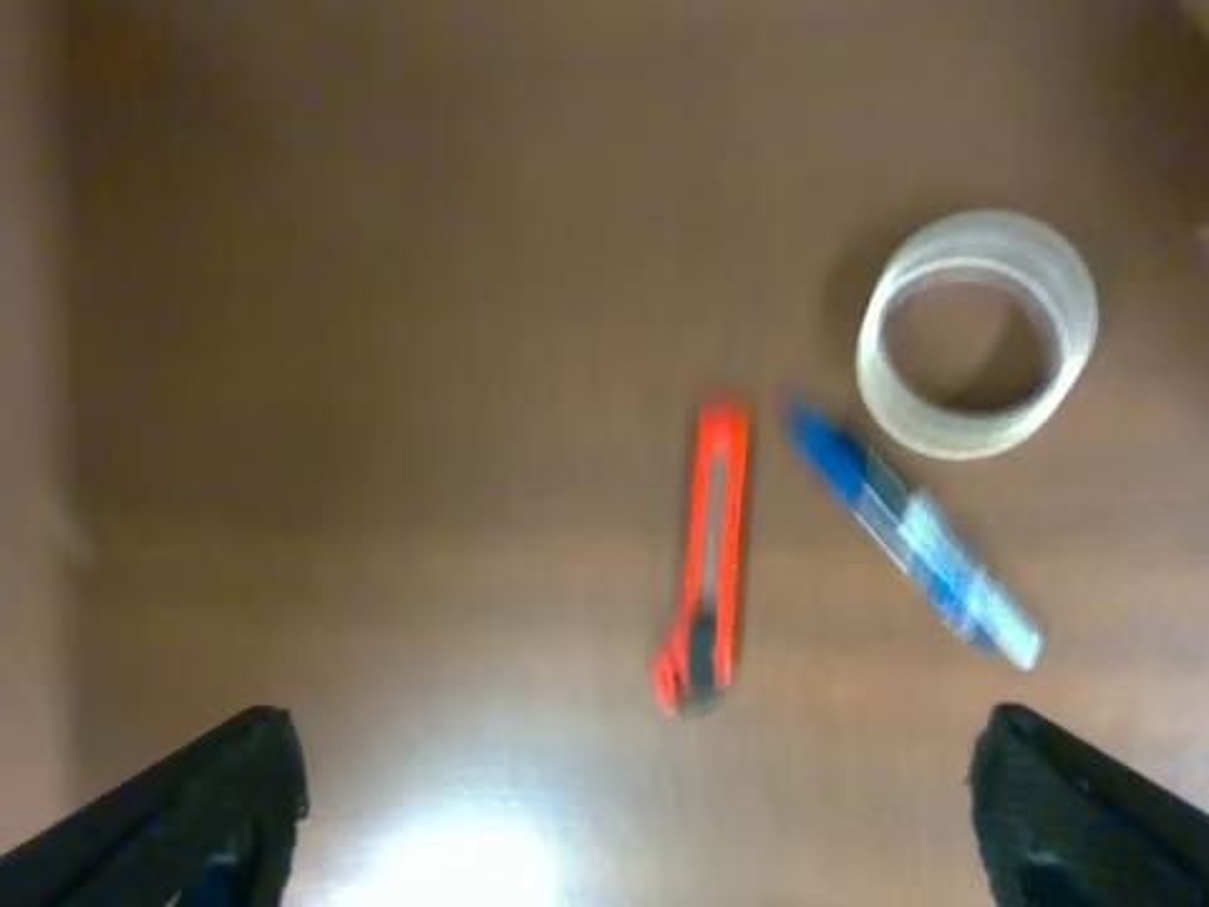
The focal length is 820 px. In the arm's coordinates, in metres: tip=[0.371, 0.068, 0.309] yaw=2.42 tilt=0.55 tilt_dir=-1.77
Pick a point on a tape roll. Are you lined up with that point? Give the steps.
Tape roll: pixel (1001, 250)
Going straight down, the gripper lands at: (834, 532)
Offset right in the image ≈ 0.076 m
Offset up in the image ≈ 0.133 m
Image right, in the arm's axes = (cos(yaw), sin(yaw)) = (cos(2.42), sin(2.42)) = (-0.751, 0.661)
Image up, in the arm's axes = (-sin(yaw), cos(yaw)) = (-0.661, -0.751)
Move = offset right * image right + offset up * image up = 0.076 * (-0.751, 0.661) + 0.133 * (-0.661, -0.751) = (-0.145, -0.050) m
Target = tip + move = (0.371, 0.068) + (-0.145, -0.050) = (0.226, 0.018) m
Distance to move = sqrt((-0.145)^2 + (-0.050)^2) = 0.153 m
Lined up (within 0.02 m)? 0.153 >= 0.02, so no
